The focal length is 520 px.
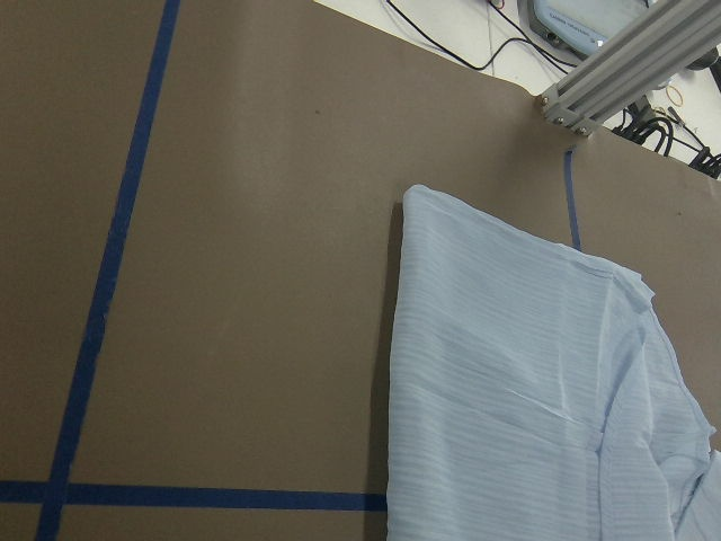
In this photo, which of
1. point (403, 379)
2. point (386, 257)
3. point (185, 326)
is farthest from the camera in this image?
point (386, 257)

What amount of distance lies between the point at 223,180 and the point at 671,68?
0.409 meters

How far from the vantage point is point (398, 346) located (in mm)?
377

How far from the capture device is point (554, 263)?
484 mm

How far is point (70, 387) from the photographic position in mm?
278

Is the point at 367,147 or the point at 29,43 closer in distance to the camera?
the point at 29,43

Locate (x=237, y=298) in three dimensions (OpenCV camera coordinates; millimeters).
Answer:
(-80, 16, 337)

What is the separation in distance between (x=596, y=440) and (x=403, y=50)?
38.5 cm

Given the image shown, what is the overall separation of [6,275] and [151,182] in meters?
0.099

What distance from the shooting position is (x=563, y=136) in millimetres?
561

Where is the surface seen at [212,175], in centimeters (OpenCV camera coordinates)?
(-10.2, -6.7, 35.8)

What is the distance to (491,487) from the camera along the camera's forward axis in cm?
37.2

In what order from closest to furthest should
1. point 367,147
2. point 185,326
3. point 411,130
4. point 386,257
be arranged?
point 185,326 < point 386,257 < point 367,147 < point 411,130

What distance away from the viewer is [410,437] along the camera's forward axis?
35.1 cm

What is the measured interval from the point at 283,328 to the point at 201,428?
8.0cm

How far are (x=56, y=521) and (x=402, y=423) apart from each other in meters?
0.204

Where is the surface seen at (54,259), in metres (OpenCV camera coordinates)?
(-0.173, -0.008, 0.295)

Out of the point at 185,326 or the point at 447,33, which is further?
the point at 447,33

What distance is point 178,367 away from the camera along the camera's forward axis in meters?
0.306

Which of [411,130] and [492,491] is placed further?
[411,130]

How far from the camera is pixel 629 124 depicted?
794 millimetres

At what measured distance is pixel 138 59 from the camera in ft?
1.187

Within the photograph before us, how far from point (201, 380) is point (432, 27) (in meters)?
0.578
